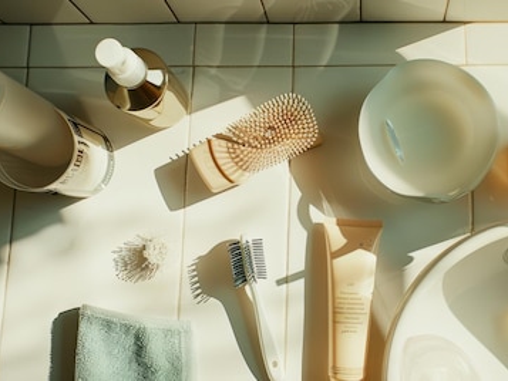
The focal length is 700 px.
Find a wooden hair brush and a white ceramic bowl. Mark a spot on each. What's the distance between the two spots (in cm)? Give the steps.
Wooden hair brush: pixel (256, 142), depth ~ 59.6 cm
White ceramic bowl: pixel (429, 131), depth ~ 60.5 cm
Offset in the image plane ~ 14.8 cm
Depth offset = 60.5 - 59.6 = 0.9 cm
Straight-line distance = sqrt(offset in the image plane**2 + depth offset**2) = sqrt(14.8**2 + 0.9**2) = 14.8 cm
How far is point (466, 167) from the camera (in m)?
0.59
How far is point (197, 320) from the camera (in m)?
0.61
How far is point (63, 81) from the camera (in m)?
0.64
